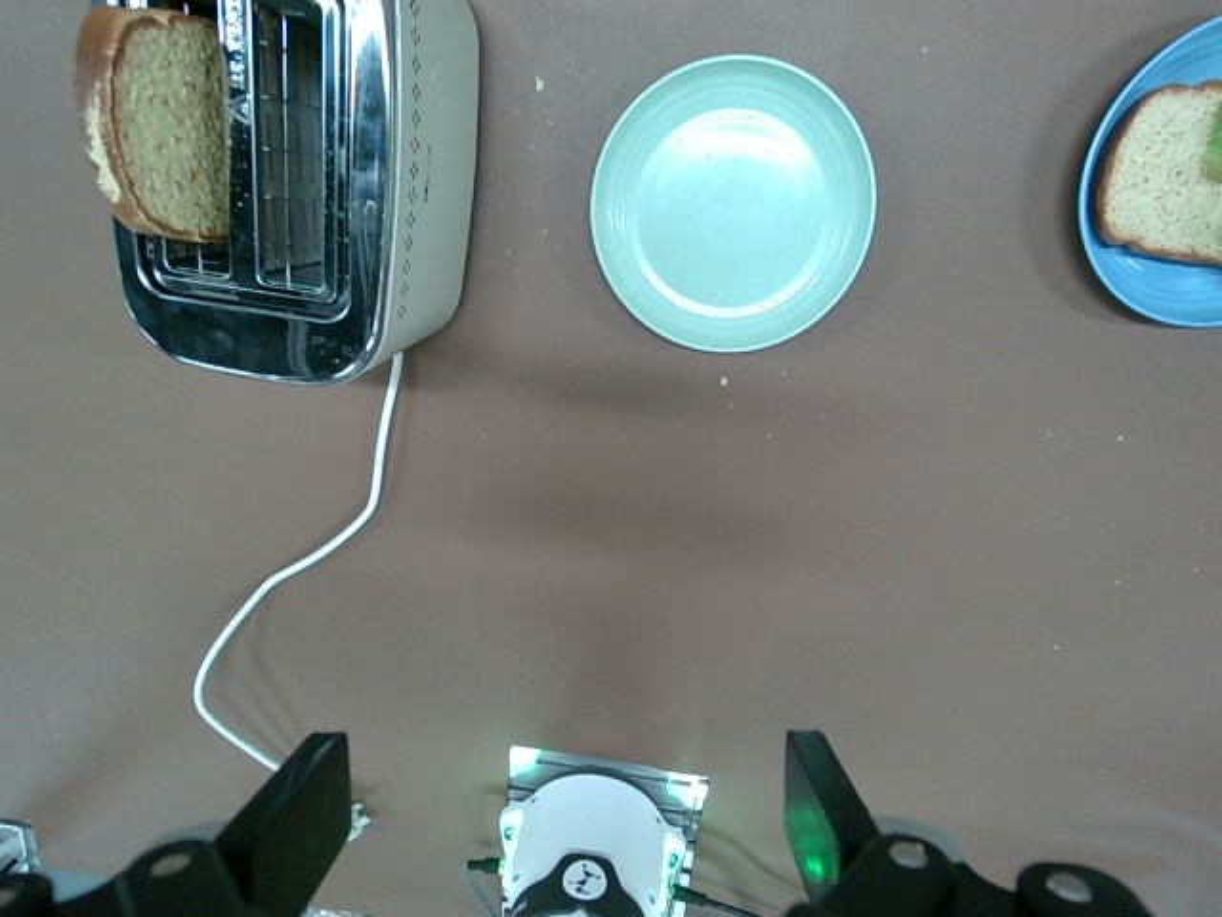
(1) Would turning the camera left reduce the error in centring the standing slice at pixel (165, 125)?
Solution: yes
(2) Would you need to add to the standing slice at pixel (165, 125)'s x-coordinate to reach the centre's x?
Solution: yes
